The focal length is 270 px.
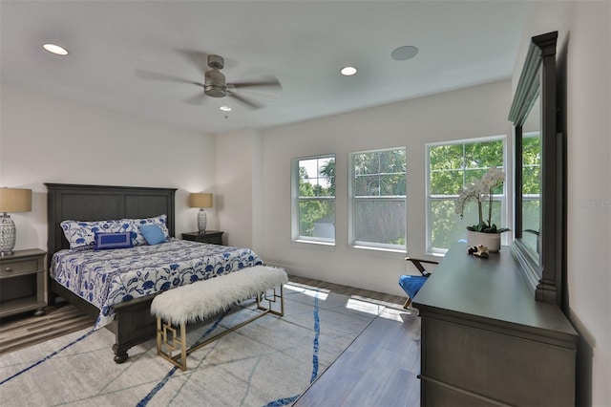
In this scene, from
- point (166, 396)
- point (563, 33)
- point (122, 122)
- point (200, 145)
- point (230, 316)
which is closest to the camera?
point (563, 33)

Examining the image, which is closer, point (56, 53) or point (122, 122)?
point (56, 53)

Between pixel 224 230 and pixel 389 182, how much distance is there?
3.36m

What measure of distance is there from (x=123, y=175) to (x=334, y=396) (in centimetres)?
425

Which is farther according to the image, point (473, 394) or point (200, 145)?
point (200, 145)

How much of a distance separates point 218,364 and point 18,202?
2.95 m

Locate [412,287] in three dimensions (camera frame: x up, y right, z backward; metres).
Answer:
(-0.82, 1.05, -2.67)

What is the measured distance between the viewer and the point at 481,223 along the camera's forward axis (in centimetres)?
214

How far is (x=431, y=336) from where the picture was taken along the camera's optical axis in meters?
0.99

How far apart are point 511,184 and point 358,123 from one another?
2099 mm

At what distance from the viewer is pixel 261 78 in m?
2.94

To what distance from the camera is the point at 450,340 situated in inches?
37.6

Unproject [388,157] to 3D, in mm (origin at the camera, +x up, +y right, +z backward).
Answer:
(676, 1206, -3988)

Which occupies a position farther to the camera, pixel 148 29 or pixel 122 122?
pixel 122 122

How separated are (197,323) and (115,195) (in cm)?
250

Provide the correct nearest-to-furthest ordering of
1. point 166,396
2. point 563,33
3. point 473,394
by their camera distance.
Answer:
1. point 473,394
2. point 563,33
3. point 166,396

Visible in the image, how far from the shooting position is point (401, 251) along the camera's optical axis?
3.79 m

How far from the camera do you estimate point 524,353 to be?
853mm

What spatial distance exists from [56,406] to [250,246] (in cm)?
340

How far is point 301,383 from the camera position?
80.1 inches

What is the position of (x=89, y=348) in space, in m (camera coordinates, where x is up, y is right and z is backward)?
(-1.31, -1.96, -2.48)

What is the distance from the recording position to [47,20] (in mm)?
2055

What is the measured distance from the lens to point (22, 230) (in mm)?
3359
